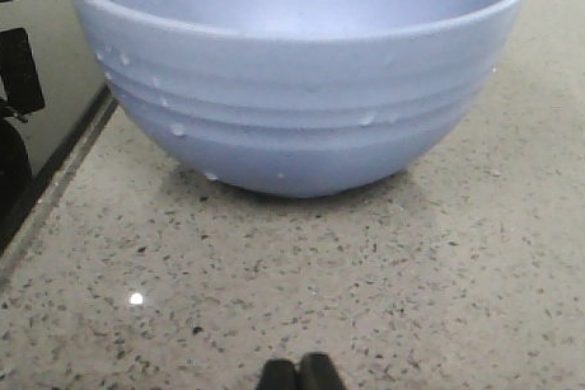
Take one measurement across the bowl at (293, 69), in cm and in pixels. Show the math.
Real size ≈ 11.7 cm
Edges: (102, 69), (491, 69)
Apparent size = 491 − 102 = 389 px
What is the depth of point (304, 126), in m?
0.173
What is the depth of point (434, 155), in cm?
25.8
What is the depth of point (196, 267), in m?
0.197
